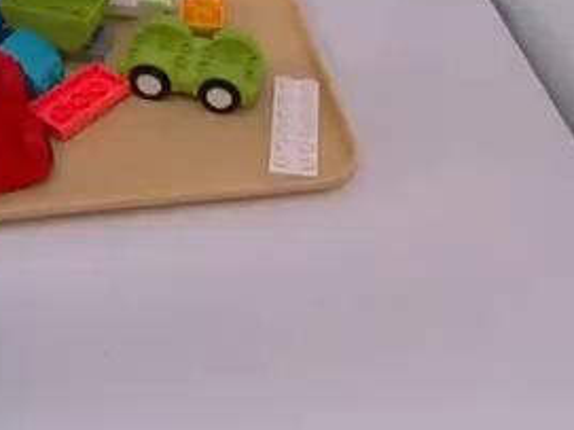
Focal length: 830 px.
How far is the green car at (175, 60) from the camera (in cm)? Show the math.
Actual size ≈ 9.3 cm
Opposite edges: (126, 50), (261, 78)
Size in pixels = √((261 - 126)² + (78 - 50)²) = 138 px
Depth = focal length × actual size / size in pixels = 830 × 9.3 / 138 = 55.9 cm
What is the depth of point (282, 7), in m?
0.671
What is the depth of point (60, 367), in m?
0.429
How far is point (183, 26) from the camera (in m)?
0.585
